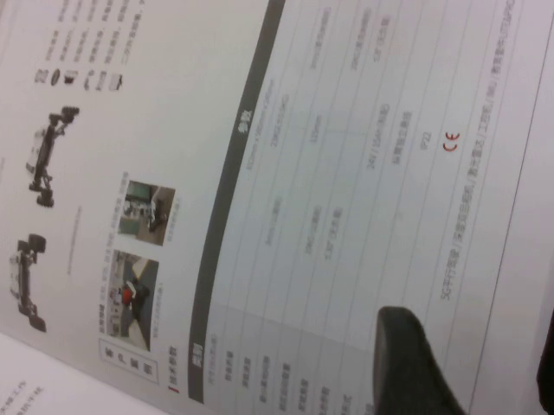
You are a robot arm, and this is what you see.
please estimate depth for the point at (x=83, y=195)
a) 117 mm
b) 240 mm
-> b) 240 mm
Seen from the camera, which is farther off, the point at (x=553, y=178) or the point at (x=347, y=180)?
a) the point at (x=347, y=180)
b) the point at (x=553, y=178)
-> a) the point at (x=347, y=180)
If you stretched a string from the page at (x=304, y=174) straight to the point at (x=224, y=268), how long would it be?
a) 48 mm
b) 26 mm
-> a) 48 mm
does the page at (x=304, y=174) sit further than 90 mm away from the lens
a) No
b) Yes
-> b) Yes
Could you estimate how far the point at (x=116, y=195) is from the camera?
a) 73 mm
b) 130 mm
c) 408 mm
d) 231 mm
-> d) 231 mm
